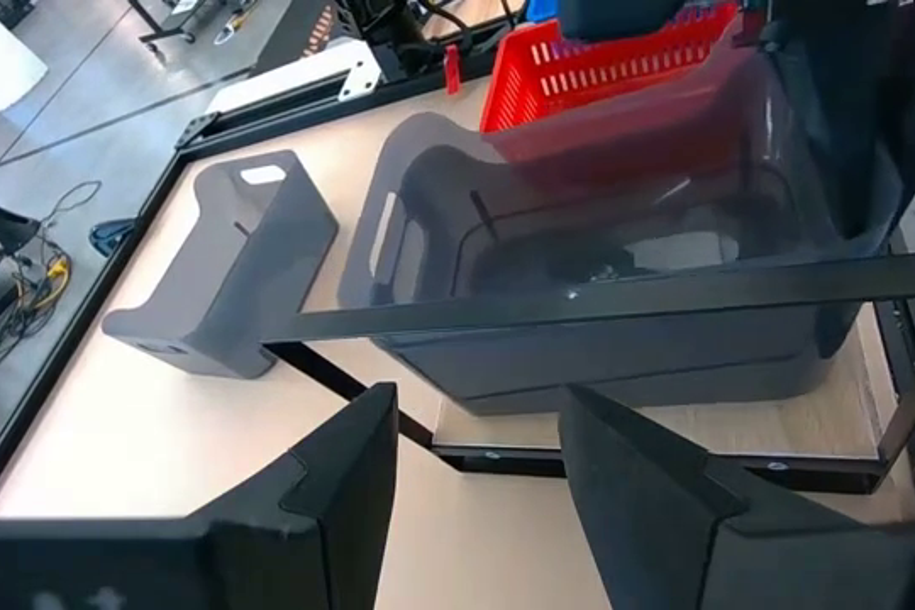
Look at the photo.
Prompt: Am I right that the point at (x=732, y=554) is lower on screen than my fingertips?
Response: Yes

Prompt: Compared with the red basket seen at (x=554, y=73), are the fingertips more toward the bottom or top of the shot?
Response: Bottom

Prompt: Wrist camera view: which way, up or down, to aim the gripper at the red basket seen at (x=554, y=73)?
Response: up

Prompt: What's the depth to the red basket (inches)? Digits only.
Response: 15.2

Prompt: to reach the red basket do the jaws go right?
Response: Yes

